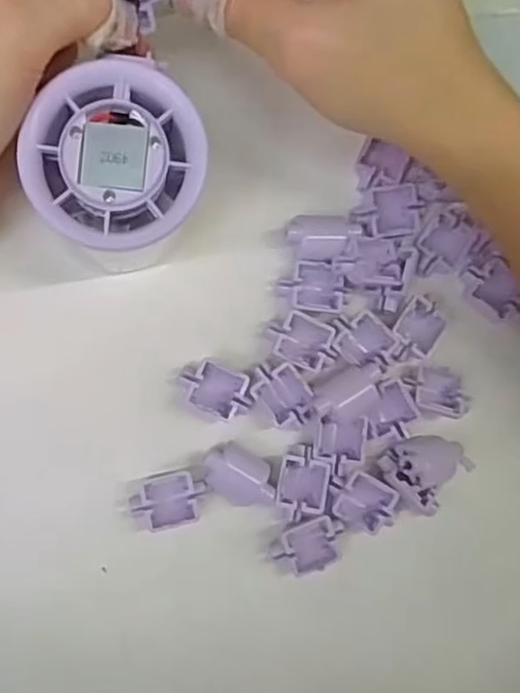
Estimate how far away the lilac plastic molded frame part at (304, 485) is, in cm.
25.3
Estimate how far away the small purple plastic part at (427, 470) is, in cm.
25.7
